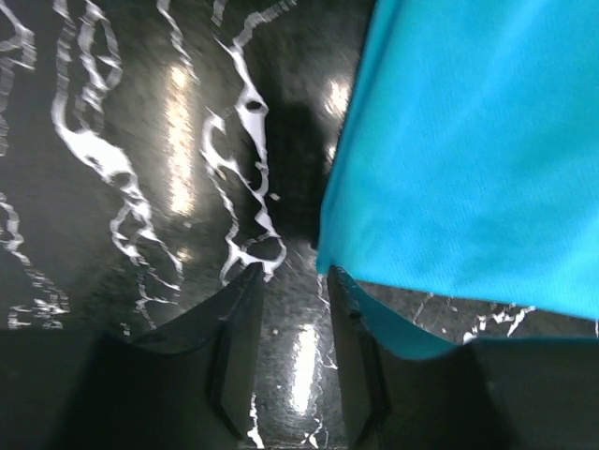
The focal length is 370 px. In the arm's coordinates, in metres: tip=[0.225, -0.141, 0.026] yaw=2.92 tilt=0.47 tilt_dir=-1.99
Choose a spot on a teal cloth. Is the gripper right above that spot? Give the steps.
Teal cloth: at (462, 189)
Spot straight below the gripper: (292, 253)
Offset right in the picture ≈ 0.071 m
Offset up in the picture ≈ 0.032 m
Picture right, in the arm's axes = (cos(yaw), sin(yaw)) = (cos(2.92), sin(2.92)) = (-0.976, 0.220)
Picture up, in the arm's axes = (-sin(yaw), cos(yaw)) = (-0.220, -0.976)
Move = offset right × picture right + offset up × picture up = 0.071 × (-0.976, 0.220) + 0.032 × (-0.220, -0.976) = (-0.076, -0.016) m
Goal = tip + move = (0.225, -0.141) + (-0.076, -0.016) = (0.149, -0.157) m
Distance to move = √((-0.076)² + (-0.016)²) = 0.078 m
Lined up (within 0.02 m)? 0.078 ≥ 0.02, so no
